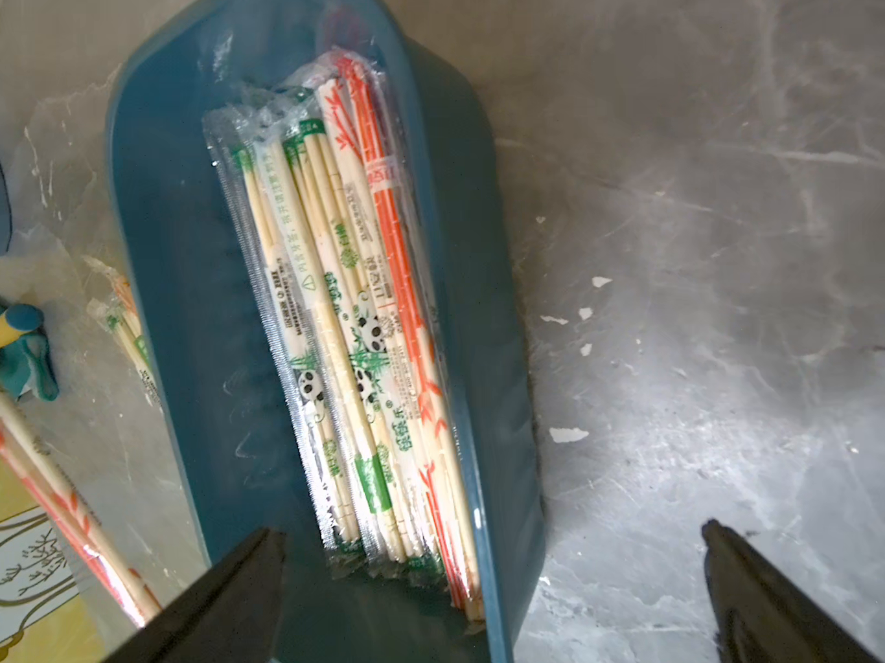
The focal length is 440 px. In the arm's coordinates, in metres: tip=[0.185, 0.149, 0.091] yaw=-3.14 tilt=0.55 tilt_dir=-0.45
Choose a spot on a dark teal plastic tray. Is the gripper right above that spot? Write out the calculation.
Dark teal plastic tray: at (364, 631)
Going straight down, the gripper lands at: (587, 392)
Offset right in the picture ≈ -0.080 m
Offset up in the picture ≈ -0.108 m
Picture right, in the arm's axes = (cos(yaw), sin(yaw)) = (cos(-3.14), sin(-3.14)) = (-1.000, -0.002)
Picture up, in the arm's axes = (-sin(yaw), cos(yaw)) = (0.002, -1.000)
Move = offset right · picture right + offset up · picture up = -0.080 · (-1.000, -0.002) + (-0.108) · (0.002, -1.000) = (0.080, 0.108) m
Target = tip + move = (0.185, 0.149) + (0.080, 0.108) = (0.265, 0.257) m
Length of the move = √(0.080² + 0.108²) = 0.134 m
Lined up (within 0.02 m)? 0.134 ≥ 0.02, so no
